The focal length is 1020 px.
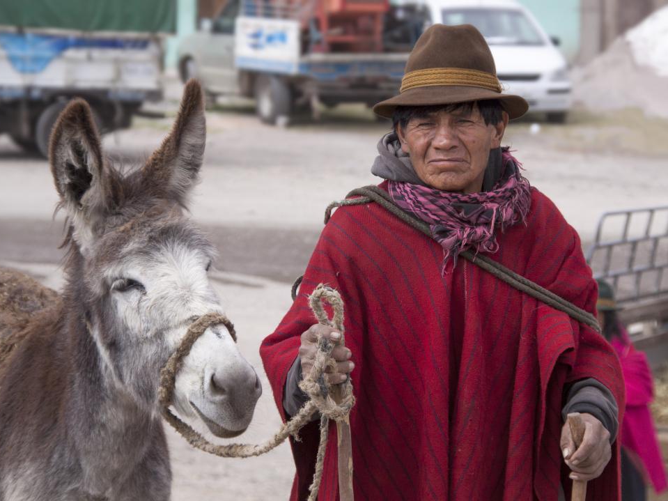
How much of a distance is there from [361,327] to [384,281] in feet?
0.44

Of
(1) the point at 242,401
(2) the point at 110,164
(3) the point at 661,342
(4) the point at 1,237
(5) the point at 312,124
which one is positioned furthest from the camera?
(5) the point at 312,124

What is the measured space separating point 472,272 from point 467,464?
498 millimetres

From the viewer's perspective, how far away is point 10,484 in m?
3.07

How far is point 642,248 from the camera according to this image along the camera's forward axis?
1022 cm

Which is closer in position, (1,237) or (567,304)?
(567,304)

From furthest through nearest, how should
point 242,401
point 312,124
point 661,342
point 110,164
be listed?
point 312,124 > point 661,342 > point 110,164 > point 242,401

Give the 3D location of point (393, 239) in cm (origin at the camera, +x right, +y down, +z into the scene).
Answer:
(16, -3, 269)

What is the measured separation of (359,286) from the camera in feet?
8.77

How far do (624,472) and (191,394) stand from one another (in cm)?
213

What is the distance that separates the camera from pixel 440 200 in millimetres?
2672

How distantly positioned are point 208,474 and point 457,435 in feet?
9.12

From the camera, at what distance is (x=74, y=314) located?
318 centimetres

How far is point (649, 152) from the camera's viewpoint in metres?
16.7

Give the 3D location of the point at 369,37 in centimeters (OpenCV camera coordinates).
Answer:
(65, -393, 1878)

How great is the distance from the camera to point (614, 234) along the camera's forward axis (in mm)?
10747

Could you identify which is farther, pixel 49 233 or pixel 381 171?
pixel 49 233

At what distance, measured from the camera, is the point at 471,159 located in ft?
8.92

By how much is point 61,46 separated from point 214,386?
13.7 meters

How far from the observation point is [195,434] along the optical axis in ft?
9.66

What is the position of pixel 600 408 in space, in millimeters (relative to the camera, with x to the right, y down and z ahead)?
(669, 397, 2562)

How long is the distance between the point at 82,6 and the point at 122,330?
43.9ft

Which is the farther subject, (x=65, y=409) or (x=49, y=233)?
(x=49, y=233)
